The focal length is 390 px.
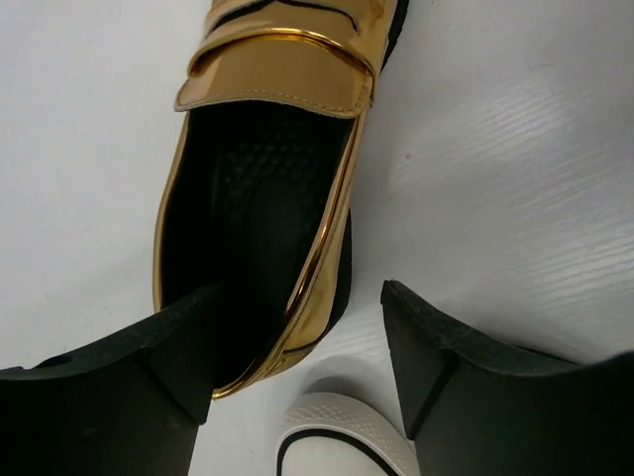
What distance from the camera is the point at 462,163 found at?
0.198 m

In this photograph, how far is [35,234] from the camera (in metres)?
0.293

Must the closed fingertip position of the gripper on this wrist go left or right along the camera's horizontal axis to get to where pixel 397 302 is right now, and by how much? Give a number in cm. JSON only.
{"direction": "right", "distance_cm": 3.0}

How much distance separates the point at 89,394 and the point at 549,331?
212 mm

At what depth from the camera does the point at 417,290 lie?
8.55 inches

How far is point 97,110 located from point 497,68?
24.4cm

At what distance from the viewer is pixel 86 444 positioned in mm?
62

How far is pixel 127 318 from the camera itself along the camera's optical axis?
28.2cm

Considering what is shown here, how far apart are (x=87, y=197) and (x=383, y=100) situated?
21.3 centimetres

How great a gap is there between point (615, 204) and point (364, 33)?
14.4 centimetres

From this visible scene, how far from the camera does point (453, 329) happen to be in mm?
92

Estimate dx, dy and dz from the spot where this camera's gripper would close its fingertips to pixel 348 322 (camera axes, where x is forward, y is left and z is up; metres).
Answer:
(0.083, -0.023, -0.031)

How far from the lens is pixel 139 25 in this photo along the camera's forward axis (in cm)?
23.5

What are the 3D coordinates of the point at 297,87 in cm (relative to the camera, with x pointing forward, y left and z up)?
(13.1, 0.8, 5.3)

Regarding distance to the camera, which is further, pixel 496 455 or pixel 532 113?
pixel 532 113

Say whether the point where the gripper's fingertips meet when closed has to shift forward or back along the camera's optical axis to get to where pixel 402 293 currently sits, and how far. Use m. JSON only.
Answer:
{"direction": "back", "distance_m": 0.027}

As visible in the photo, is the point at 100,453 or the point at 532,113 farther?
the point at 532,113

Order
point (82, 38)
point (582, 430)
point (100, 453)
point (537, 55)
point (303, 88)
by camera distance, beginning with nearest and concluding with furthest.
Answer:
point (582, 430)
point (100, 453)
point (303, 88)
point (537, 55)
point (82, 38)

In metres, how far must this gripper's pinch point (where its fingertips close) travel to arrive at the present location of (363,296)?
0.085

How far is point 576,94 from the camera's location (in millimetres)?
178

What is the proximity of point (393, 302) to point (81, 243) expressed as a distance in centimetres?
25.1

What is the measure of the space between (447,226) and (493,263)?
0.101 ft

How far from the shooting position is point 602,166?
18.1 centimetres

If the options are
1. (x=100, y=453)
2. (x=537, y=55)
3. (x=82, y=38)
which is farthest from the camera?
(x=82, y=38)

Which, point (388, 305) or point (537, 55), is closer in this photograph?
point (388, 305)

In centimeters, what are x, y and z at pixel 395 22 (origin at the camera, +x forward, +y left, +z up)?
(18.7, -3.7, 10.8)

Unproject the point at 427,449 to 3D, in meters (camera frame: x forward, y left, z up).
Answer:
(0.090, -0.025, -0.048)
